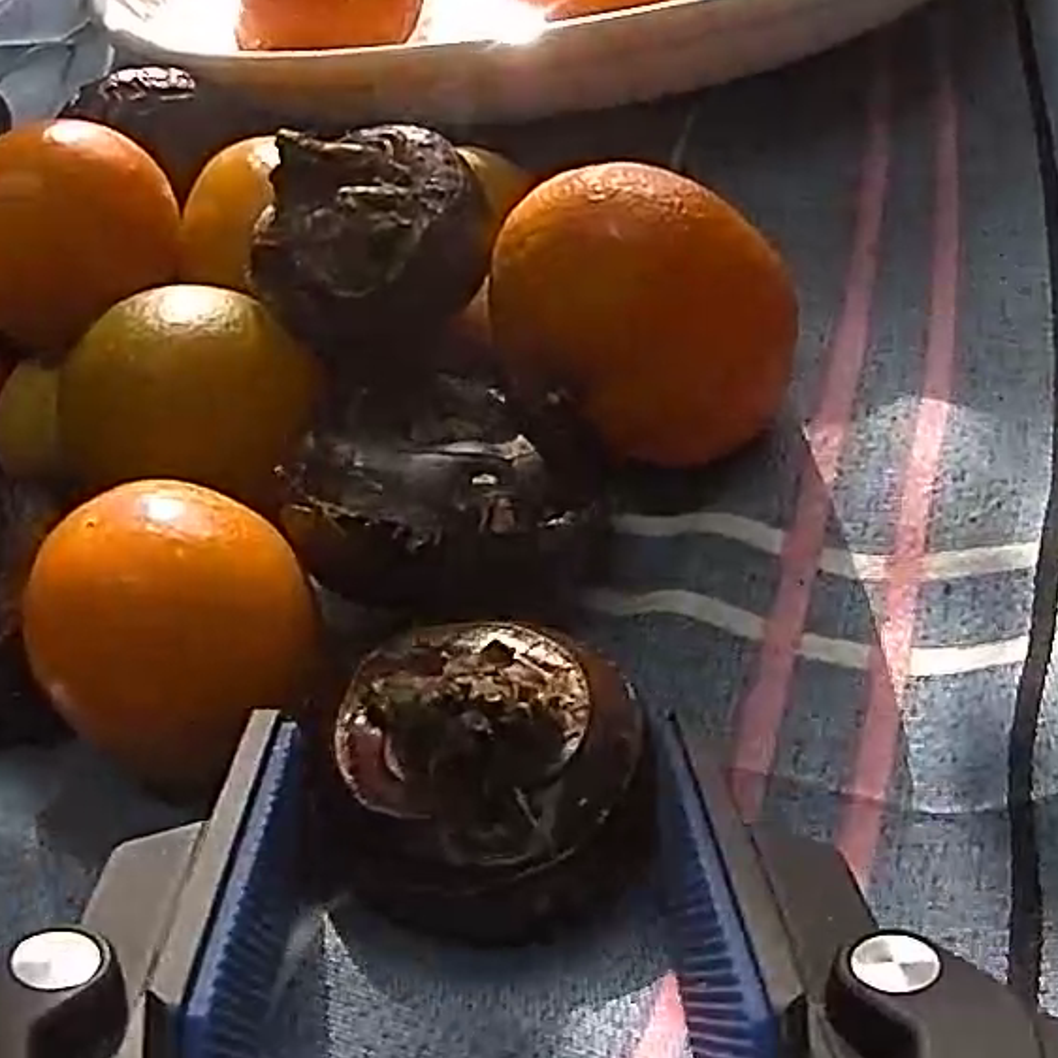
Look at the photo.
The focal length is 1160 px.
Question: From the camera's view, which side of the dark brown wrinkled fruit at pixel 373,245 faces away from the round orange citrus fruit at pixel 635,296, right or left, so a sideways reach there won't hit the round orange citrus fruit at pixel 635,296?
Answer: left

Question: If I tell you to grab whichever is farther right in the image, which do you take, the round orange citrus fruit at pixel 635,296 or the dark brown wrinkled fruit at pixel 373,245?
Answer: the round orange citrus fruit

